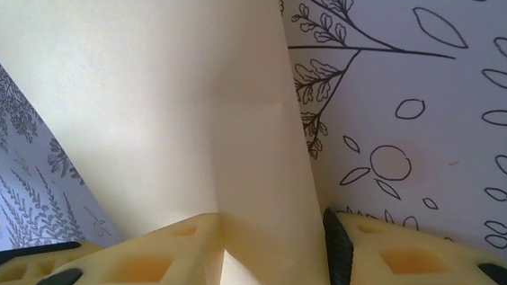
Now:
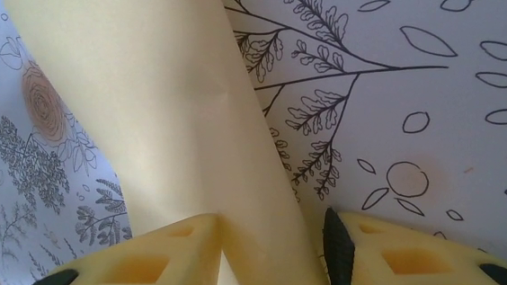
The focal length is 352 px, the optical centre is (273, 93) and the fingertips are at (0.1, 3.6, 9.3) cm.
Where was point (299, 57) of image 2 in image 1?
[300, 23]
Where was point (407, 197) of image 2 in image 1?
[387, 179]
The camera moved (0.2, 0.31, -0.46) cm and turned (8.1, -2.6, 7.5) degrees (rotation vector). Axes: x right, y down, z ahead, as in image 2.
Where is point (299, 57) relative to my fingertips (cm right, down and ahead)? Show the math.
Same point in image 1: (300, 23)
Lens distortion: small
With the camera's turn undone = (300, 23) rotated by (-8.1, 2.6, -7.5) degrees = (309, 69)
Parallax in y = 69 − 57 = 12 px
Pixels from centre = 69 − 93 = -24 px
Depth = (focal length × move down − pixels from centre × move ahead) ÷ parallax = (352 × 0.31 − (-24) × (-0.46)) ÷ 12 = (109.12 − 11.04) ÷ 12 = 98.08 ÷ 12 = 8.2 cm
Right of the camera = (x − centre x) × depth ÷ focal length = (299 − 273) × 8.2 ÷ 352 = 0.6 cm
Down from the camera = (y − centre y) × depth ÷ focal length = (57 − 93) × 8.2 ÷ 352 = -0.8 cm
Offset = (right, down, depth) − fingertips = (0.6, -0.8, 8.2) − (0.1, 3.6, 9.3) = (0.5, -4.4, -1.1) cm
Would the fingertips close on that exact spot? no
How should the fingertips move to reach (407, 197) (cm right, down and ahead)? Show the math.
Same point in image 1: (387, 179)
Lens distortion: small
With the camera's turn undone = (387, 179) rotated by (-8.1, 2.6, -7.5) degrees = (425, 218)
Parallax in y = 218 − 197 = 21 px
Pixels from centre = 218 − 93 = 125 px
Depth = (focal length × move down − pixels from centre × move ahead) ÷ parallax = (352 × 0.31 − 125 × (-0.46)) ÷ 21 = (109.12 − (-57.5)) ÷ 21 = 166.62 ÷ 21 = 7.9 cm
Right of the camera = (x − centre x) × depth ÷ focal length = (407 − 273) × 7.9 ÷ 352 = 3.0 cm
Down from the camera = (y − centre y) × depth ÷ focal length = (197 − 93) × 7.9 ÷ 352 = 2.3 cm
Offset = (right, down, depth) − fingertips = (3.0, 2.3, 7.9) − (0.1, 3.6, 9.3) = (2.9, -1.3, -1.4) cm
Would the fingertips close on that exact spot? maybe
